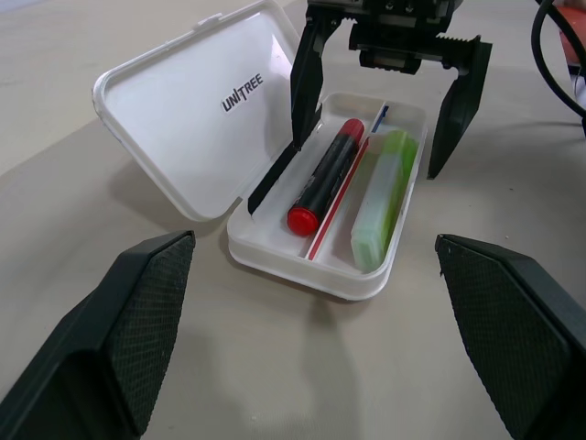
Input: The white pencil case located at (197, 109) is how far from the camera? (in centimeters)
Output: 20.2
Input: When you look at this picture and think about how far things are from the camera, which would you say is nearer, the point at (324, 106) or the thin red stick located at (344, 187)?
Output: thin red stick located at (344, 187)
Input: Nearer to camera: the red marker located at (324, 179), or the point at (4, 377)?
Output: point at (4, 377)
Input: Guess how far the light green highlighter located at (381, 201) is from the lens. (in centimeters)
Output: 19.7
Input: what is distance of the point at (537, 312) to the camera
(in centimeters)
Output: 6.3
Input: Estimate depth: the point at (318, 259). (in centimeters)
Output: 19.2
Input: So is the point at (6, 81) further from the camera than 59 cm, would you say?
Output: No
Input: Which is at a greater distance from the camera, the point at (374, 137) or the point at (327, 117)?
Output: point at (327, 117)
